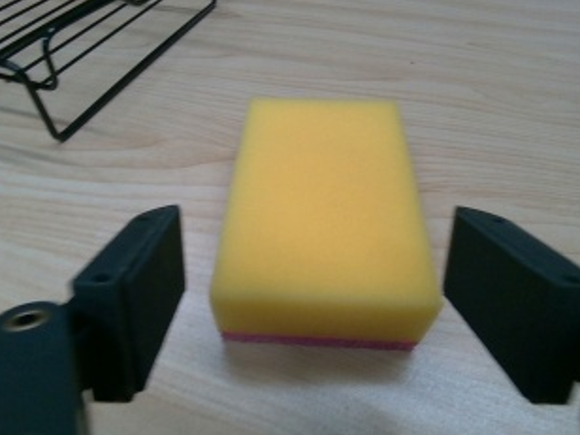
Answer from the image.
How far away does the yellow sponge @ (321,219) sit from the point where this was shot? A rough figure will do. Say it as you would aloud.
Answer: one hundred forty-four millimetres
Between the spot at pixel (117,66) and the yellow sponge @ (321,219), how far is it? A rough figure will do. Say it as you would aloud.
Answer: two hundred seven millimetres
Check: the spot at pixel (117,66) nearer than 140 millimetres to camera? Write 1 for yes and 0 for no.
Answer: 0
